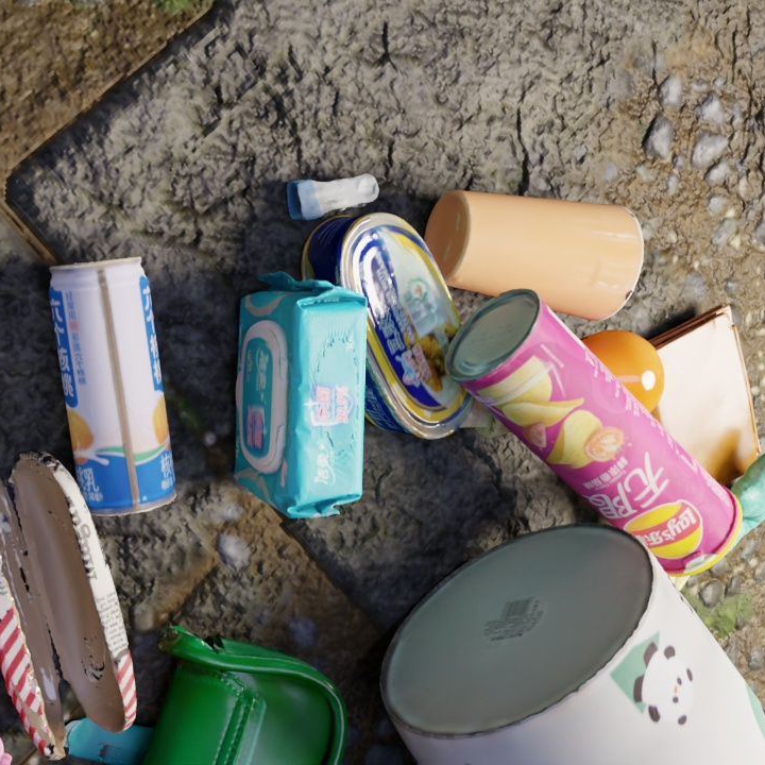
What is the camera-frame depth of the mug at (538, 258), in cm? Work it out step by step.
Opposite edges: (426, 222), (641, 273)
Actual span parallel to the image plane ≈ 14.2 cm
Span in the image = sqrt((641 - 426)^2 + (273 - 222)^2) = 221 px
Focal length ≈ 970 px
Depth = focal length * actual span / span in the image = 970 * 14.2 / 221 = 62.3 cm
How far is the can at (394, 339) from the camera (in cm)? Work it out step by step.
Opposite edges: (339, 215), (443, 438)
Actual span parallel to the image plane ≈ 15.2 cm
Span in the image = sqrt((443 - 339)^2 + (438 - 215)^2) = 246 px
Depth = focal length * actual span / span in the image = 970 * 15.2 / 246 = 59.9 cm
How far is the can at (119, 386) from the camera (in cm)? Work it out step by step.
Opposite edges: (93, 262), (128, 514)
Actual span parallel to the image plane ≈ 13.8 cm
Span in the image = sqrt((128 - 93)^2 + (514 - 262)^2) = 254 px
Depth = focal length * actual span / span in the image = 970 * 13.8 / 254 = 52.7 cm
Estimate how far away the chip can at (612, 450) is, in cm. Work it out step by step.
Opposite edges: (473, 315), (718, 560)
Actual span parallel to the image plane ≈ 21.3 cm
Span in the image = sqrt((718 - 473)^2 + (560 - 315)^2) = 346 px
Depth = focal length * actual span / span in the image = 970 * 21.3 / 346 = 59.7 cm
